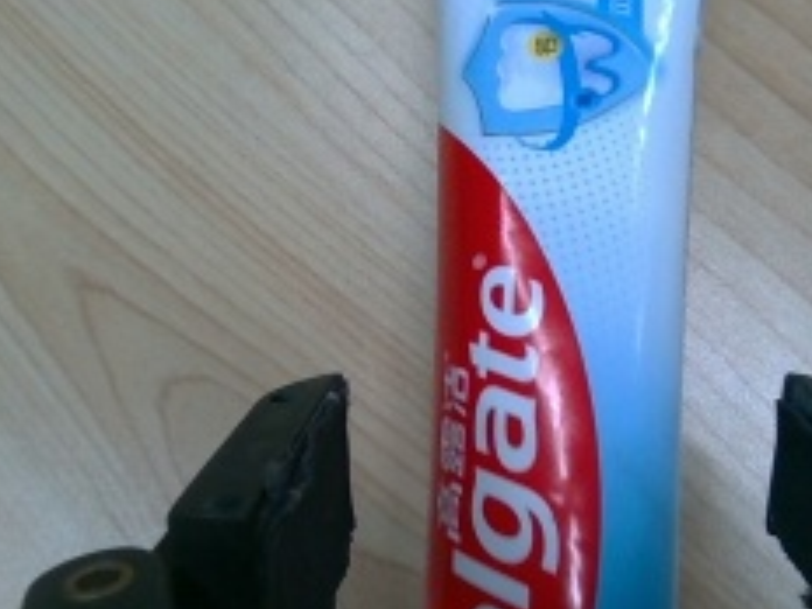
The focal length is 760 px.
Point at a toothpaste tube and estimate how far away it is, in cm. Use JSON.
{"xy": [565, 36], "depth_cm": 12.4}
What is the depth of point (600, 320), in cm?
11.0
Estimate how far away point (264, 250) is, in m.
0.152
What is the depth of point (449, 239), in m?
0.120
